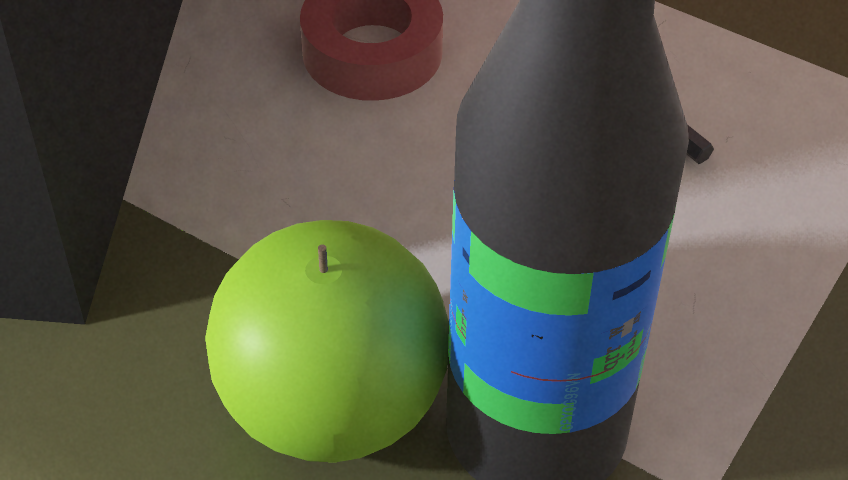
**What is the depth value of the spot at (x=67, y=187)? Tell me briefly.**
The depth of the spot at (x=67, y=187) is 48.1 centimeters.

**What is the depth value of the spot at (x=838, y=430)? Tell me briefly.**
The depth of the spot at (x=838, y=430) is 48.8 centimeters.

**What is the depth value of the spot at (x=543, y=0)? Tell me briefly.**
The depth of the spot at (x=543, y=0) is 33.7 centimeters.

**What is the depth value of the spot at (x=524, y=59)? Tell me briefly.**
The depth of the spot at (x=524, y=59) is 35.1 centimeters.

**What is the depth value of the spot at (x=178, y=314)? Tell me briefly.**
The depth of the spot at (x=178, y=314) is 51.7 centimeters.

